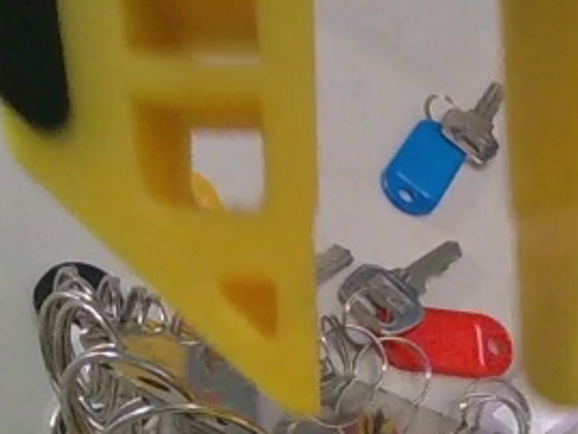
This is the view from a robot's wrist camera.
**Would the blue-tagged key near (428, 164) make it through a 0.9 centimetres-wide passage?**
No

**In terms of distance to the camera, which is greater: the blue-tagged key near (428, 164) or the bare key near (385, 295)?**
The blue-tagged key

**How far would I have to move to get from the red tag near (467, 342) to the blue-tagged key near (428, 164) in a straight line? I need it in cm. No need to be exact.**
7 centimetres

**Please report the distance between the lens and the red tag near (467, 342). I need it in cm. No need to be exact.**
26 centimetres

